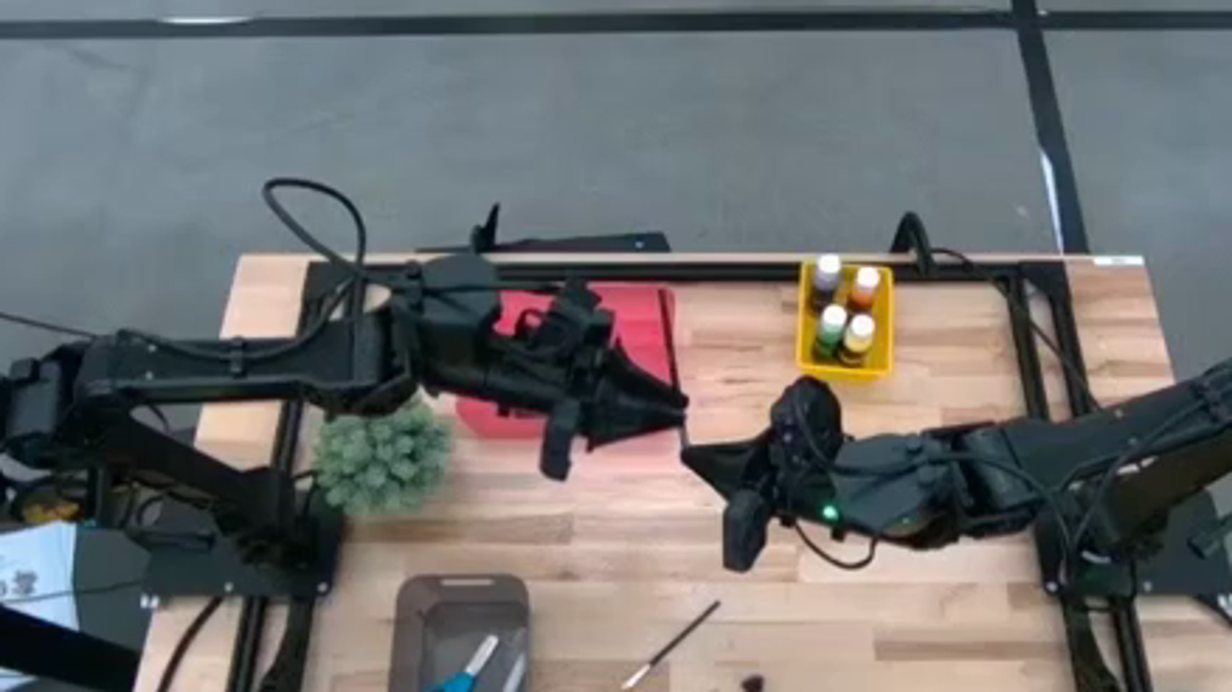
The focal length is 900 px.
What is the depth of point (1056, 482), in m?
0.62
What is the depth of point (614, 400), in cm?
67.8
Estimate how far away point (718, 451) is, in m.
0.72
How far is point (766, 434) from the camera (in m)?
0.71
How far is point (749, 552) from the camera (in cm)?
64.0
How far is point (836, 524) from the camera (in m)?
0.68
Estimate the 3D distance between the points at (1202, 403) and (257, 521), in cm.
83.1
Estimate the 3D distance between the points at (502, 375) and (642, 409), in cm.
11.1
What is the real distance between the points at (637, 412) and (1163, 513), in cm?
54.4
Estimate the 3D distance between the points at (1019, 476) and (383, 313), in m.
0.49
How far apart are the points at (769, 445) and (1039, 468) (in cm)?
20.1
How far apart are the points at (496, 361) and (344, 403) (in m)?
0.12
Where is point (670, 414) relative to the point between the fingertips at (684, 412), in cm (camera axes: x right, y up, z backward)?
-1.1, -0.2, 1.9
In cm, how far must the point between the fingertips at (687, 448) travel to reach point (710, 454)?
3.0
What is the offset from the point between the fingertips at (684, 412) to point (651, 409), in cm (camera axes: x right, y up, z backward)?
-2.6, 0.3, 2.3
